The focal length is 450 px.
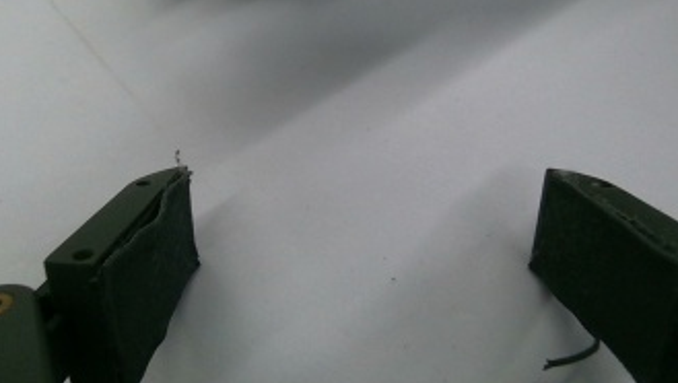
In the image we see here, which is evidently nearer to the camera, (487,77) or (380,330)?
(380,330)

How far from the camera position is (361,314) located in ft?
0.383

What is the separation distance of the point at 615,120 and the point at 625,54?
0.098 feet

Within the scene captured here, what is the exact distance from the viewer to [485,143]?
139 mm

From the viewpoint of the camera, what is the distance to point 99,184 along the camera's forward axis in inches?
5.09

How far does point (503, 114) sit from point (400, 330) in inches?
2.99

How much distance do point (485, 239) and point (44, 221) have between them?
12.4 cm

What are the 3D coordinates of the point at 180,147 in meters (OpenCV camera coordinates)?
(-0.049, -0.014, 0.135)

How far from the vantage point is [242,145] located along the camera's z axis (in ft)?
0.446

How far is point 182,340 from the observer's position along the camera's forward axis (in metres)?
0.113

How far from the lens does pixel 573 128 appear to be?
0.142 metres

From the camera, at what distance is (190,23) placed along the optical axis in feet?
0.509

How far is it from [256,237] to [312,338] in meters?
0.031

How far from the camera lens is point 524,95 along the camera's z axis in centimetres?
14.7

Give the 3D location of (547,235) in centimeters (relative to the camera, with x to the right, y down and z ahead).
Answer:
(4.5, 0.9, 9.8)

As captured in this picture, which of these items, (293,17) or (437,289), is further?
(293,17)

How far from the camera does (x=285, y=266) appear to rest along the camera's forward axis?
0.121m

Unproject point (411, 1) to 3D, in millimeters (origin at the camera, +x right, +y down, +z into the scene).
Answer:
(27, -71, 163)

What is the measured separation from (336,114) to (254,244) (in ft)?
0.160

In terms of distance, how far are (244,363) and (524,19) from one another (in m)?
0.147

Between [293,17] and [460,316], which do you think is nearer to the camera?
[460,316]
